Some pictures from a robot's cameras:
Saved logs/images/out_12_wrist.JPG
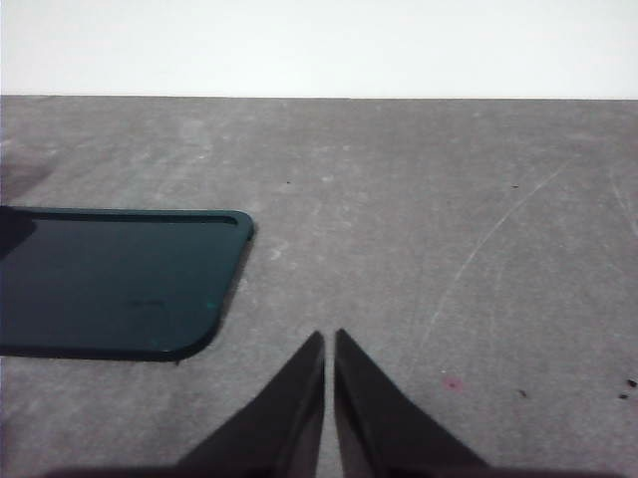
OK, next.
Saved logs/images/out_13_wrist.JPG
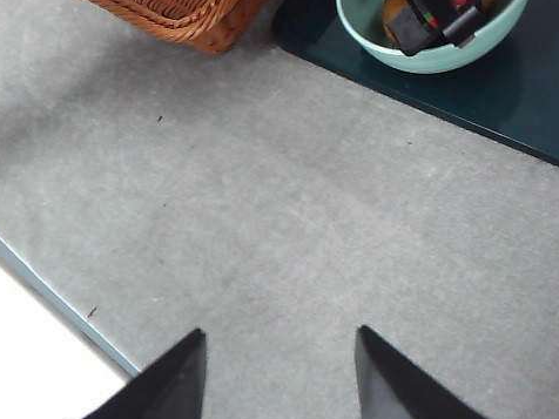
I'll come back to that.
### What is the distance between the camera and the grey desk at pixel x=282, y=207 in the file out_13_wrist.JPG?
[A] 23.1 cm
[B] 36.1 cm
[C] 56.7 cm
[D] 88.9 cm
[B] 36.1 cm

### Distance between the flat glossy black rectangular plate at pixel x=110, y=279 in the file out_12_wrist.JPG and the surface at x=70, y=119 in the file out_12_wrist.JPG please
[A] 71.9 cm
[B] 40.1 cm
[B] 40.1 cm

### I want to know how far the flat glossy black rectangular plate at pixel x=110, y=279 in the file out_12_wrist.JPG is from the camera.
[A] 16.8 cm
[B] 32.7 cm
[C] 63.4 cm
[B] 32.7 cm

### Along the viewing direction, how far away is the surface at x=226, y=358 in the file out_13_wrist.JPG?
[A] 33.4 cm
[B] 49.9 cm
[A] 33.4 cm

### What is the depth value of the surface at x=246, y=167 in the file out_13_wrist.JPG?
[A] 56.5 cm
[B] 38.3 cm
[B] 38.3 cm

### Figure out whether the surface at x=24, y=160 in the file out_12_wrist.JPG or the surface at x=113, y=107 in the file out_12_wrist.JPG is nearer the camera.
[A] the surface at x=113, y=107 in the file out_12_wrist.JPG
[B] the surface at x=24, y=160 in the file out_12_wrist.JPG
[B] the surface at x=24, y=160 in the file out_12_wrist.JPG

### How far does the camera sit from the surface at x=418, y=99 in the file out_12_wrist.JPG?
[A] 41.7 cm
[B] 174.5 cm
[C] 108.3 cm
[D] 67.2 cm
[D] 67.2 cm

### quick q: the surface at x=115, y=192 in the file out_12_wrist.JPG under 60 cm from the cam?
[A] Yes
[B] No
[A] Yes

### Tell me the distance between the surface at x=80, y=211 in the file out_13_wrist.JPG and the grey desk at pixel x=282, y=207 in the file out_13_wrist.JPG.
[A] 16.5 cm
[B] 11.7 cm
[A] 16.5 cm

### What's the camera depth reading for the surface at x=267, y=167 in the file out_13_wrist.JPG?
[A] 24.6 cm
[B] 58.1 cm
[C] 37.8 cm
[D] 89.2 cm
[C] 37.8 cm

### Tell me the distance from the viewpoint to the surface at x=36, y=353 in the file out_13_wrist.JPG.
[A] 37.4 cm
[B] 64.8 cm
[A] 37.4 cm

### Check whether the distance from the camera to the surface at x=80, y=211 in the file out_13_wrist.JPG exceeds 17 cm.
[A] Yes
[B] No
[A] Yes

